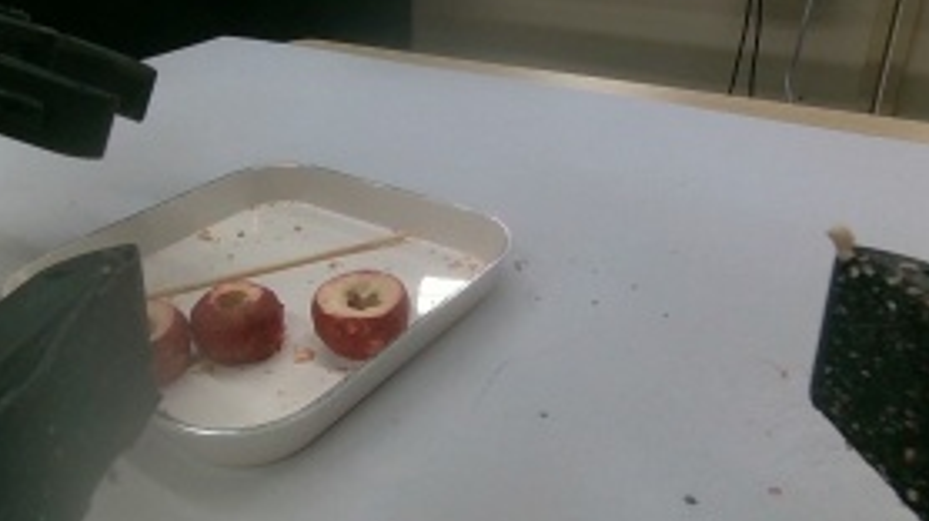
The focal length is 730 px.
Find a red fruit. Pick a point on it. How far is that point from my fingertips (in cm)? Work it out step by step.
Where the fingertips would meet: at (470, 268), depth ≈ 11.2 cm
Red fruit: at (362, 298), depth ≈ 24.1 cm
Forward = object depth - fingertip depth = 24.1 - 11.2 = 12.9 cm
Right of the fingertips ≈ -2.6 cm
Down from the fingertips ≈ 1.8 cm
Total distance = √(forward² + right² + down²) = √(12.9² + (-2.6)² + 1.8²) = 13.3 cm
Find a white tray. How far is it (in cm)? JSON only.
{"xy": [275, 215], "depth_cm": 33.8}
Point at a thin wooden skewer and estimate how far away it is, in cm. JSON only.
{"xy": [382, 242], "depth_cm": 30.6}
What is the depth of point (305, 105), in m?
0.49
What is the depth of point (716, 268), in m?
0.28
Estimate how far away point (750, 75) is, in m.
1.43
